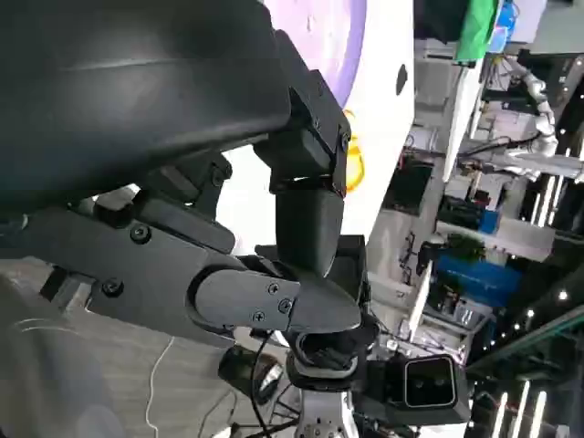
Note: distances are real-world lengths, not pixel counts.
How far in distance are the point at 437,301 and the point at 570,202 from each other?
5.121 feet

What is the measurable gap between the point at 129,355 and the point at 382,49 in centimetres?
109.1

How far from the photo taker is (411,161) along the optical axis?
199.6 cm

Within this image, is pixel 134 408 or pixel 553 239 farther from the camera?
pixel 553 239

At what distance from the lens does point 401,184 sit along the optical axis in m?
2.007

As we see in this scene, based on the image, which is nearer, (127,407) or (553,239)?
(127,407)

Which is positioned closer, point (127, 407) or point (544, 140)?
point (127, 407)

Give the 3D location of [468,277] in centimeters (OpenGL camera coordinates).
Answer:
(177.8, -59.8, -370.5)

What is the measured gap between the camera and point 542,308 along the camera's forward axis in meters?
3.327

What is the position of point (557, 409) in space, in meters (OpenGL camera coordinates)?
(2.193, -1.594, -2.984)

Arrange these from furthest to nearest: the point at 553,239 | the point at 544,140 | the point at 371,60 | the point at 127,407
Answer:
the point at 553,239
the point at 544,140
the point at 127,407
the point at 371,60

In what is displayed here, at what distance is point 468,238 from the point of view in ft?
12.039

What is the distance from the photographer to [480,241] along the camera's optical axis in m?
3.612

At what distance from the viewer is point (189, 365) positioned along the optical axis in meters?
1.389

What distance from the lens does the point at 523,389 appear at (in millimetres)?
3408

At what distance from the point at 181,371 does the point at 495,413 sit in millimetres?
3545

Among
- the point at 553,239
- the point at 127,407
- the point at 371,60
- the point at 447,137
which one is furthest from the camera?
the point at 553,239

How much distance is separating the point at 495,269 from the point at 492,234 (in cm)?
36.6

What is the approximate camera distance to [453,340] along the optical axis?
12.263ft

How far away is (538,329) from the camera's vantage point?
323.0cm

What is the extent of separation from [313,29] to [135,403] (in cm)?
127.7

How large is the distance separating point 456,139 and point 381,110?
2.500ft

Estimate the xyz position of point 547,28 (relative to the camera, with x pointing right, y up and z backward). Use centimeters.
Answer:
(80.3, 61.8, -114.0)
